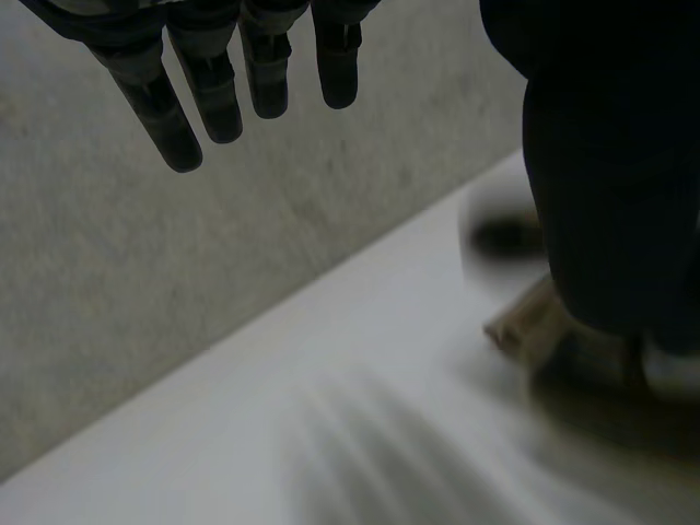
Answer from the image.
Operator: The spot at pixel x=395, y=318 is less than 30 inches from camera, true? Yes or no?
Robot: Yes.
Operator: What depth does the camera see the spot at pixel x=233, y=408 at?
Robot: Looks like 43.5 centimeters.
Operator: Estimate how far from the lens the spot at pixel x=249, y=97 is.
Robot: 63.3 centimeters.
